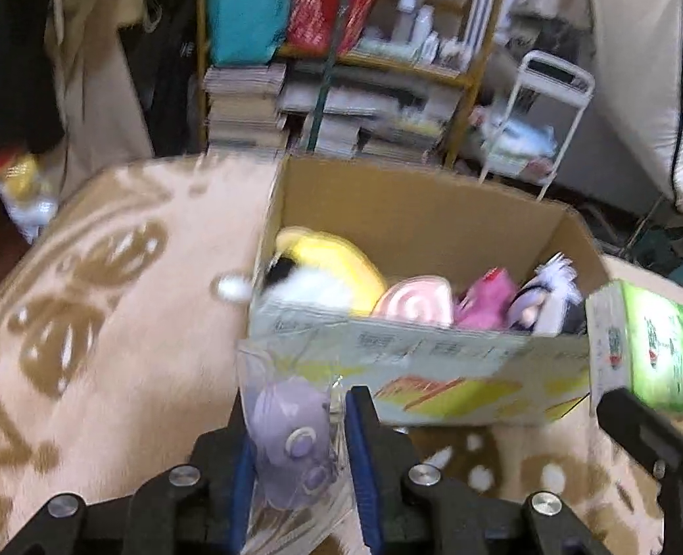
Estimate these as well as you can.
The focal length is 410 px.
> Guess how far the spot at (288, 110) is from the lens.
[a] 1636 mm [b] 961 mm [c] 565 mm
b
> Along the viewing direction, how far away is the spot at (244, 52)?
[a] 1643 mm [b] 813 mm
b
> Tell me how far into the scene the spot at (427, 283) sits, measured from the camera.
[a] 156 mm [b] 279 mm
b
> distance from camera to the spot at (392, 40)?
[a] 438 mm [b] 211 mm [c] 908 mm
c
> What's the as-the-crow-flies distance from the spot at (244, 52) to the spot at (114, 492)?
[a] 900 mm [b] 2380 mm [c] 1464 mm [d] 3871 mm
a
